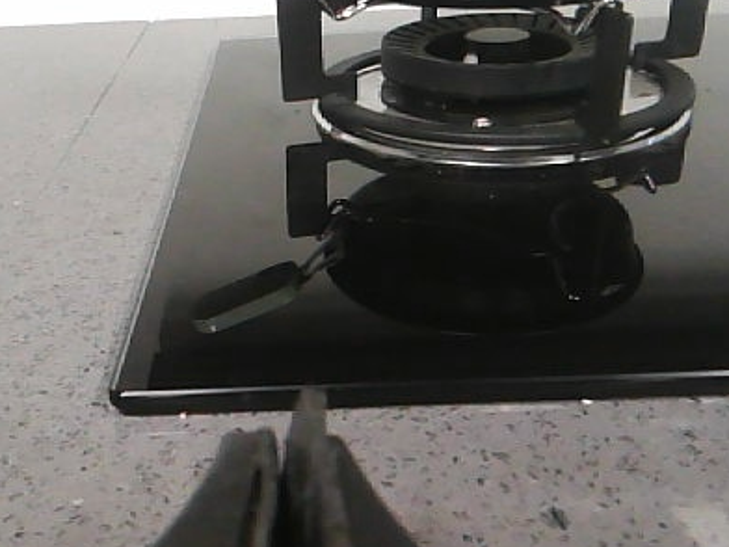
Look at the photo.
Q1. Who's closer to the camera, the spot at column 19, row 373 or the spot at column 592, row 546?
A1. spot at column 592, row 546

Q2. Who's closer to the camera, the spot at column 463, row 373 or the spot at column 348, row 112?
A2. spot at column 463, row 373

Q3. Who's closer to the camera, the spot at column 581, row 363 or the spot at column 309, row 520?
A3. spot at column 309, row 520

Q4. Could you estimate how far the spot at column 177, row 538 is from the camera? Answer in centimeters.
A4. 9.0

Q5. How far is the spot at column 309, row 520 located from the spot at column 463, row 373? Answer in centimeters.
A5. 15.6

